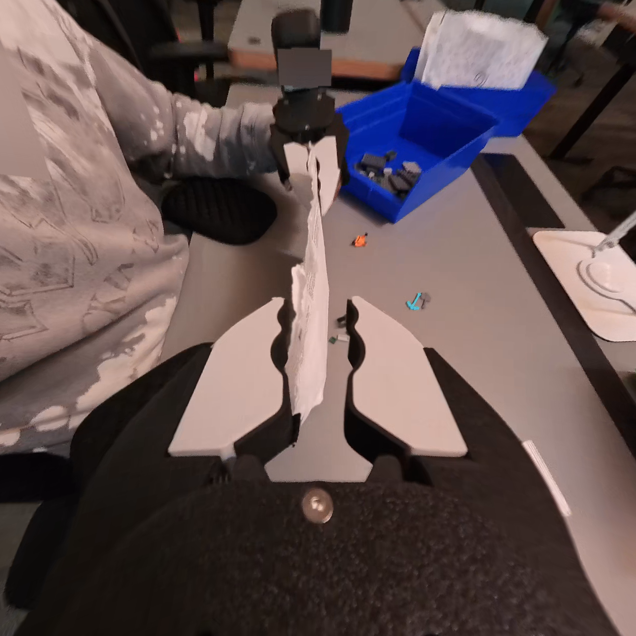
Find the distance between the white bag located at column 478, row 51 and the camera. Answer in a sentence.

I'd estimate 573 mm.

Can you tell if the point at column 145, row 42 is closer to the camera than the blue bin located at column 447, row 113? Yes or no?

no

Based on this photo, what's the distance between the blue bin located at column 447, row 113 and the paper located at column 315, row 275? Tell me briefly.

Roughly 606 mm in a straight line.

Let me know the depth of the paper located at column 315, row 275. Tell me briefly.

Roughly 181 mm.

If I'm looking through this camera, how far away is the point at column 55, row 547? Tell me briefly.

Looks like 261 mm.

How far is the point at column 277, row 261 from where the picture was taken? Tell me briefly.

Roughly 418 mm.

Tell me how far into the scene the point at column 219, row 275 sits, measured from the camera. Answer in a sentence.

It's roughly 396 mm from the lens.

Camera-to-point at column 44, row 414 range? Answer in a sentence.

It's 255 mm away.

